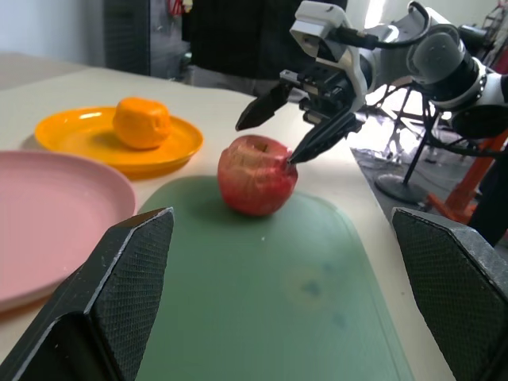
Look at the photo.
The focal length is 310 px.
The width of the red apple is 3 inches.
In the real scene, the red apple at (256, 176) and the pink plate at (60, 200) are separated by 7 inches, point to point.
From the lens, the pink plate is about 11 inches away.
